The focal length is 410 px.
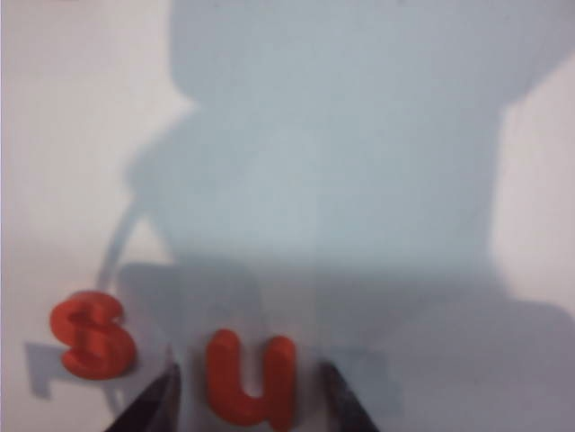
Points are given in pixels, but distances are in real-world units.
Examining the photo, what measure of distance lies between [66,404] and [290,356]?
6.8 centimetres

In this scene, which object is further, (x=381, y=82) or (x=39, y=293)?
(x=39, y=293)

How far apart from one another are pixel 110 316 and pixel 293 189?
0.184 feet

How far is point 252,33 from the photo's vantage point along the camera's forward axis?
80 mm

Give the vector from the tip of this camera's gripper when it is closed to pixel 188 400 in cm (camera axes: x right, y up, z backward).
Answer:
(-1.8, -1.0, -0.9)

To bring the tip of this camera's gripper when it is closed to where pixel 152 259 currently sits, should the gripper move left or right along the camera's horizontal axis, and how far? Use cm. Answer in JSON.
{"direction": "left", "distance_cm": 2.4}

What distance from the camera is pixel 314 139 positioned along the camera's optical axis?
8.3 cm

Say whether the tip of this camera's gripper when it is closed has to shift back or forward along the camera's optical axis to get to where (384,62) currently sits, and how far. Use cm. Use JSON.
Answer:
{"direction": "back", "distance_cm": 1.8}

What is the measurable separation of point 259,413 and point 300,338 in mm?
19

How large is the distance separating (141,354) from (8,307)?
3.8 cm

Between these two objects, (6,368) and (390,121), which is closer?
(390,121)

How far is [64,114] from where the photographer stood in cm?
9.1

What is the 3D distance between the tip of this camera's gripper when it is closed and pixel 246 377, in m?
0.002

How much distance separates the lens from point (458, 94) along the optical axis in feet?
0.253

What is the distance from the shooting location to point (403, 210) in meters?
0.084

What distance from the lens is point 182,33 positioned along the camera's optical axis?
8.3cm

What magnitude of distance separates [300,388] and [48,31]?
0.096 metres

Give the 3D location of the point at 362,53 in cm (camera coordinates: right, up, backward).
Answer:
(1.3, 3.1, -7.8)

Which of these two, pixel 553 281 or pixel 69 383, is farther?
pixel 69 383

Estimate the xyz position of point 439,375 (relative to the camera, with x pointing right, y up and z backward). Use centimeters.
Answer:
(3.3, -3.6, -9.2)

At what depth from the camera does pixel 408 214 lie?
8.4cm

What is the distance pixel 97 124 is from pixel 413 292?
0.256 feet

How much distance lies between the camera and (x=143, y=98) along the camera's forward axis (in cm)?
8.7

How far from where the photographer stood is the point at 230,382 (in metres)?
0.094

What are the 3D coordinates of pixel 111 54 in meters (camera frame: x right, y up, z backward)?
(-0.038, 0.033, -0.086)
